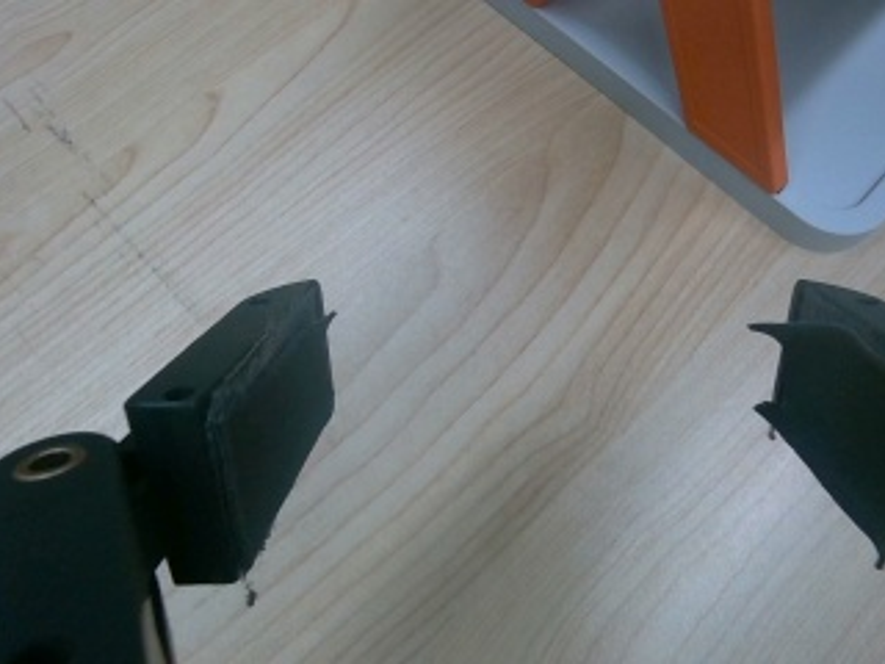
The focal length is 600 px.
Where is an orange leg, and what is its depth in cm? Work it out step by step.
Location: (728, 76)
Edges: (682, 100), (779, 91)
Apparent size = √((779 - 682)² + (100 - 91)²) = 97 px
True size ≈ 3.1 cm
Depth = focal length × true size / apparent size = 600 × 3.1 / 97 = 19.2 cm
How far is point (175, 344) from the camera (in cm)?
18.1
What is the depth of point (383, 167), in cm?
20.6
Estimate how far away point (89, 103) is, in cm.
20.8
